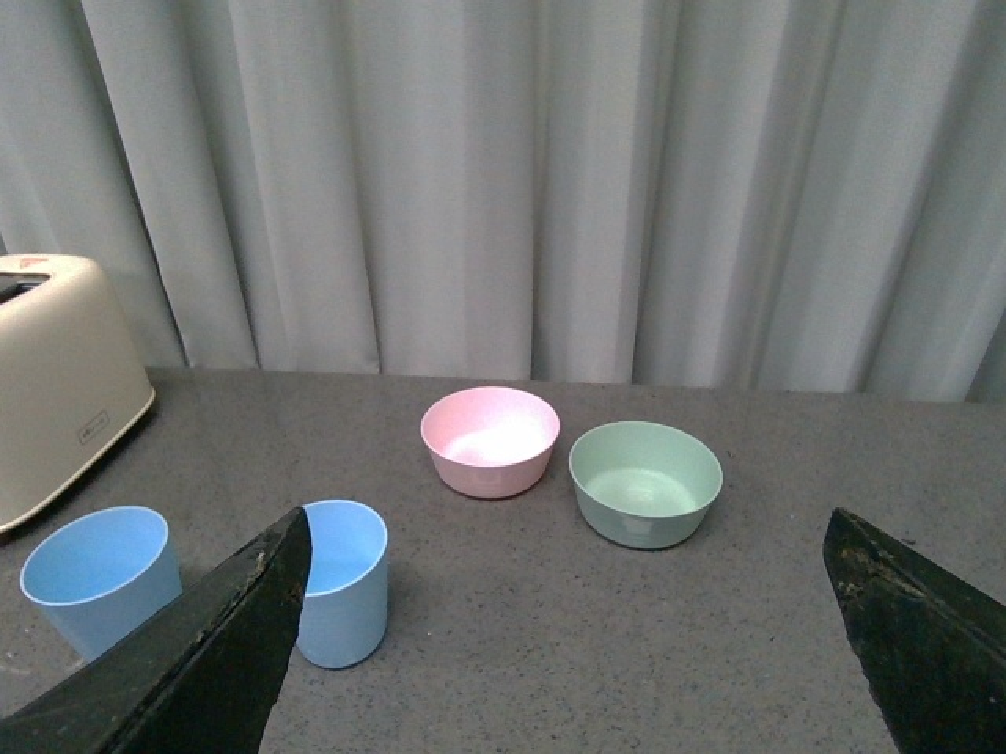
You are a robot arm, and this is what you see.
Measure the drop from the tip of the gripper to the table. 0.280 m.
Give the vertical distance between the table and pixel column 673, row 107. 0.278 m.
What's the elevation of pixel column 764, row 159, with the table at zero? 0.239 m.
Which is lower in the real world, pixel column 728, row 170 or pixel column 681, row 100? Pixel column 728, row 170.
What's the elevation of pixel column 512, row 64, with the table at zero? 0.317 m.
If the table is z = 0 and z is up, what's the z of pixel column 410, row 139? 0.255 m.
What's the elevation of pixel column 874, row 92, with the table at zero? 0.294 m.
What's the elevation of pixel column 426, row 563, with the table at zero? 0.000 m.
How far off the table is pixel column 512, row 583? 0.000 m.
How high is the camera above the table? 0.350 m.
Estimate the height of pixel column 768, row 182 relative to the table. 0.216 m.
